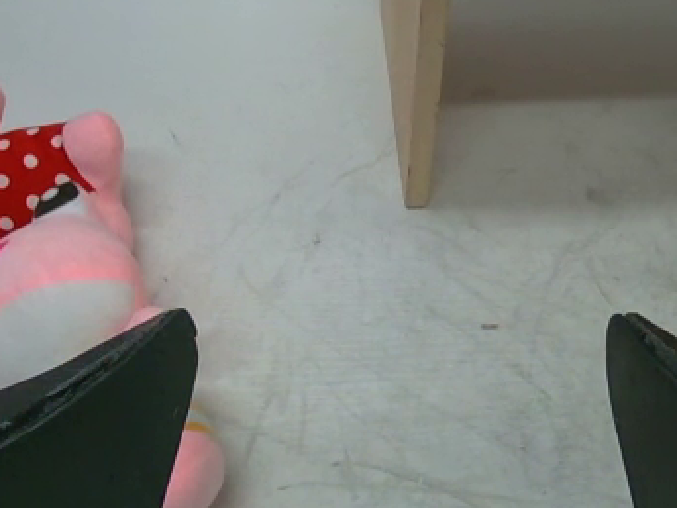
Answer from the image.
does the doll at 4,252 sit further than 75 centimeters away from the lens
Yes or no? No.
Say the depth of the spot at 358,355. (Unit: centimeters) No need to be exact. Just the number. 46
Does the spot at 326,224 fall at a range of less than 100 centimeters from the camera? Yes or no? Yes.
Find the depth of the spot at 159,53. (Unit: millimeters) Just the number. 600
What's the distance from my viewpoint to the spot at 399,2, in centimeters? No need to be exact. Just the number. 47
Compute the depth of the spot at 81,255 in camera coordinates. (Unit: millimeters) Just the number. 387
